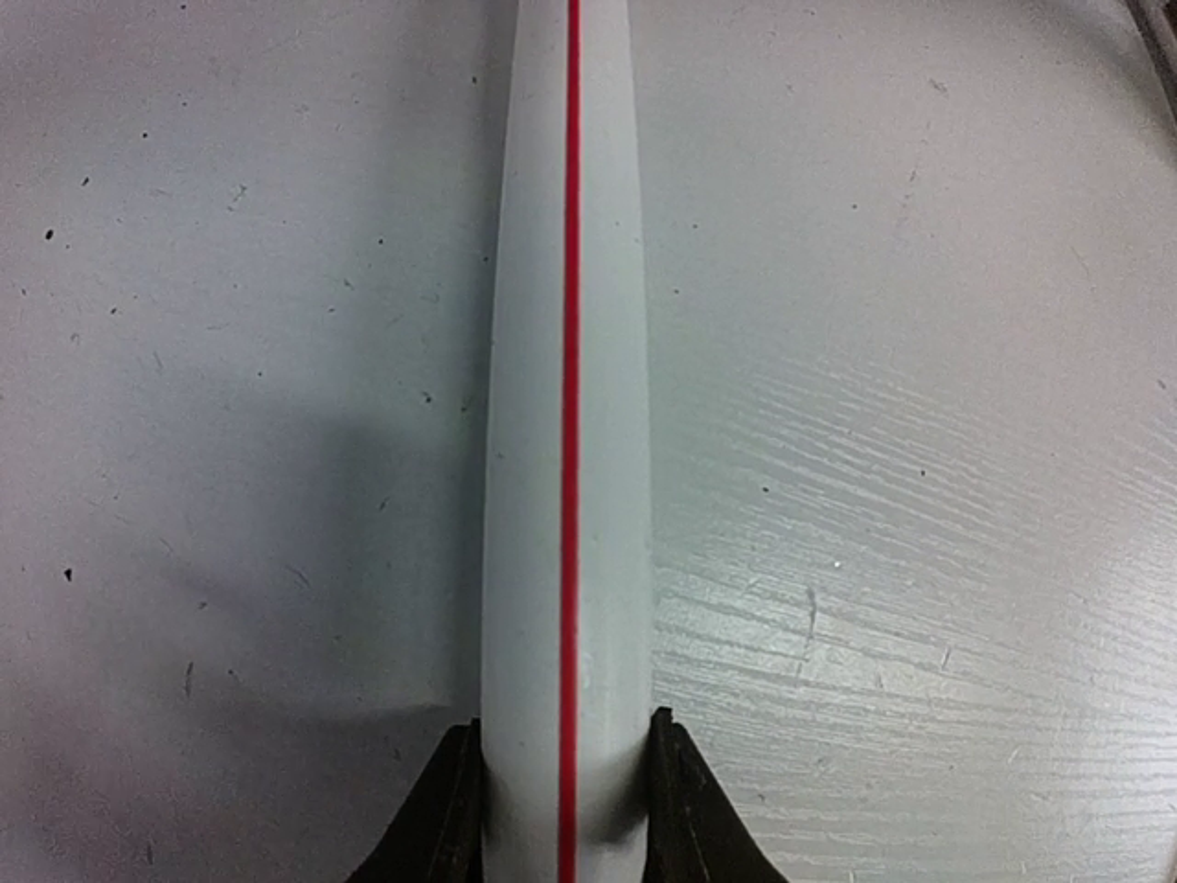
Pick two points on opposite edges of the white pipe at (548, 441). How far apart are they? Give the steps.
True size ≈ 2.7 cm
Opposite edges: (488, 440), (648, 443)
Size in the image = √((648 - 488)² + (443 - 440)²) = 160 px
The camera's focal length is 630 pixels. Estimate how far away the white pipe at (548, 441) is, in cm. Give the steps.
Distance = focal length × true size / size in the image = 630 × 2.7 / 160 = 10.6 cm
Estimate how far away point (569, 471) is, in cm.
9.8
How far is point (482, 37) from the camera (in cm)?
13.9
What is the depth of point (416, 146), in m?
0.129
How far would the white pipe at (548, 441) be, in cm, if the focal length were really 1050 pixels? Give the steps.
Distance = focal length × true size / size in the image = 1050 × 2.7 / 160 = 17.7 cm
